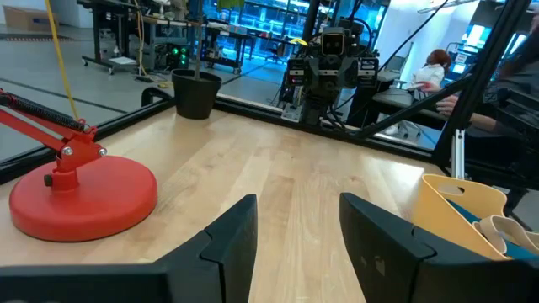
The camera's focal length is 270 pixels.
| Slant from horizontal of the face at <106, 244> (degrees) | 0 |
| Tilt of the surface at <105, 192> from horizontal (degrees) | 3 |
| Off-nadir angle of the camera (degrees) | 66 |
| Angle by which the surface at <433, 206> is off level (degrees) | 79 |
